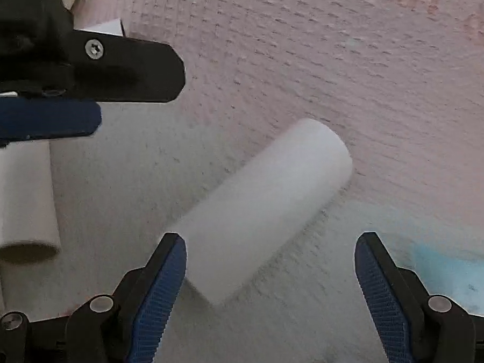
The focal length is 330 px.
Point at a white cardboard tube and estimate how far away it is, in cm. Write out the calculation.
Position in the image: (234, 230)
Edge pixels: (233, 173), (290, 240)
Size in pixels = √((290 - 233)² + (240 - 173)²) = 88 px
Real size ≈ 3.9 cm
Distance = focal length × real size / size in pixels = 330 × 3.9 / 88 = 14.6 cm
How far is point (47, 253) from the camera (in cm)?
15.1
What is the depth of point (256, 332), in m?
0.149
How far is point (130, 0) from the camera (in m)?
0.214
